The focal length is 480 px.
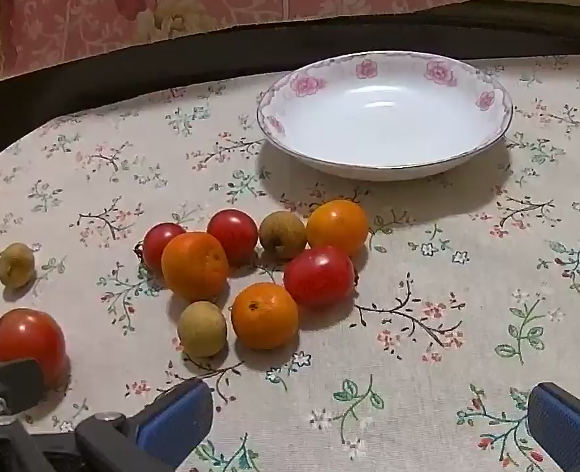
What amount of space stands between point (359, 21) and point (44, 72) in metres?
0.351

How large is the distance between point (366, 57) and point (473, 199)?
18.0 cm

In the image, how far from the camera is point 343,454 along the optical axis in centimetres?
18.7

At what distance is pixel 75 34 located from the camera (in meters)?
0.463

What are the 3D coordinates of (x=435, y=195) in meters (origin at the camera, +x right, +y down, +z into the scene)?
(0.092, -0.027, 0.299)

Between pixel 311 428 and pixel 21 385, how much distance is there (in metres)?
0.122

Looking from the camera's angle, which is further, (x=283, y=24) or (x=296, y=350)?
(x=283, y=24)

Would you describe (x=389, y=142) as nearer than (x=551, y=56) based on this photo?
Yes

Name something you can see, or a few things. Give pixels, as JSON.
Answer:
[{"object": "empty dish", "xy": [486, 126]}]

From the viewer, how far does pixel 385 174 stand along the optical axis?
281 mm

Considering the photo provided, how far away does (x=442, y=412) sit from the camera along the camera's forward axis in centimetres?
19.3

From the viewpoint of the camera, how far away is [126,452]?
7.4 centimetres

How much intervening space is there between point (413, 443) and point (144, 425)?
131 mm

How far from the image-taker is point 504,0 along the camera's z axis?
40.8cm

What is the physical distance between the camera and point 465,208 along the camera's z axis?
289 millimetres

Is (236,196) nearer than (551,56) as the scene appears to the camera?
Yes

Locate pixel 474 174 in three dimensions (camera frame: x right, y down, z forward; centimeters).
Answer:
(12.6, -4.4, 31.4)

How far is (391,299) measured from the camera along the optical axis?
0.805 ft
